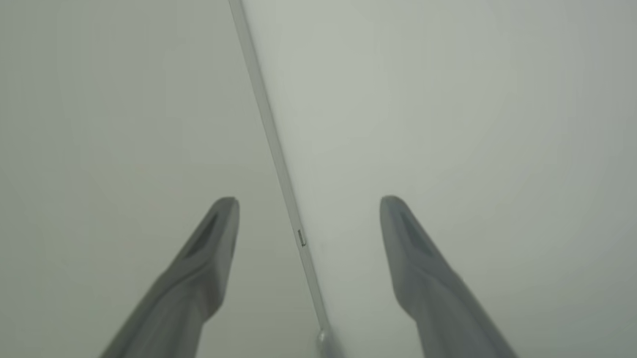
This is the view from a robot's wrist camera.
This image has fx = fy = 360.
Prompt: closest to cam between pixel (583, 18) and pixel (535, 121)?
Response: Pixel (583, 18).

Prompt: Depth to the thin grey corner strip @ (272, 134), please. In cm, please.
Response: ~68.4 centimeters.

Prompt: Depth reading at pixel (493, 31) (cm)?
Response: ~46.0 centimeters.

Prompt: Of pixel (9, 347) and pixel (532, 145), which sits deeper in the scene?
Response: Pixel (532, 145).

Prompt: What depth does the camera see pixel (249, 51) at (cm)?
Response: ~64.3 centimeters.

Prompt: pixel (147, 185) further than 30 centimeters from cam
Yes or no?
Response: Yes.

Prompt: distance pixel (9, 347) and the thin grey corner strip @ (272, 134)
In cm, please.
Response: ~47.9 centimeters.

